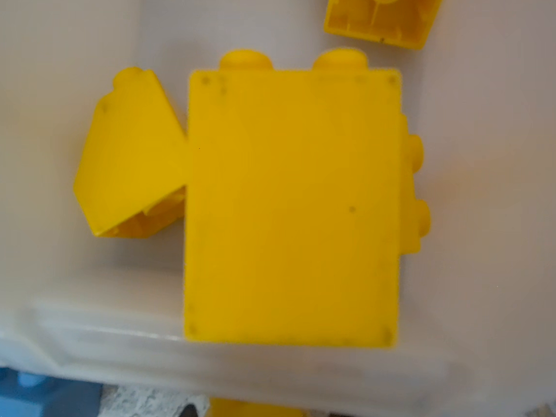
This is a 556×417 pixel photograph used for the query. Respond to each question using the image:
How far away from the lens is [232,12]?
0.118 m

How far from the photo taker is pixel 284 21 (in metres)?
0.118

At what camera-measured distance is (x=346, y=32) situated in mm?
107

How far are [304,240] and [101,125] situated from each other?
6.4 cm

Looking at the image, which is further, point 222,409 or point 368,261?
point 222,409

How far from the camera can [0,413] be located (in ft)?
0.264

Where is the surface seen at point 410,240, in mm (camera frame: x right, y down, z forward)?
(31, 8, 79)

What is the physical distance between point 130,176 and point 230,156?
0.043 metres

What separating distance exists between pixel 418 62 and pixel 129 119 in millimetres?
93

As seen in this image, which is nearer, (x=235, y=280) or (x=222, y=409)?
(x=235, y=280)

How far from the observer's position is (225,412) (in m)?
0.085

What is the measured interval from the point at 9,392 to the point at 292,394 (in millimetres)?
77

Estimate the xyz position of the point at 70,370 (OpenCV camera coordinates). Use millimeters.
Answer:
(-52, 38, 77)

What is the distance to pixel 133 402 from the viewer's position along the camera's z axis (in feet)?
0.362

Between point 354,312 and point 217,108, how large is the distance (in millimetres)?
35

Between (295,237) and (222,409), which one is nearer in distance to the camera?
(295,237)

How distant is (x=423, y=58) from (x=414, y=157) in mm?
50

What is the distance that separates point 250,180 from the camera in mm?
48

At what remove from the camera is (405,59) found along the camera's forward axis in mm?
116

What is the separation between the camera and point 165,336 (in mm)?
67

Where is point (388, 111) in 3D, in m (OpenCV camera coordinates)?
(0.016, -0.013, 0.049)
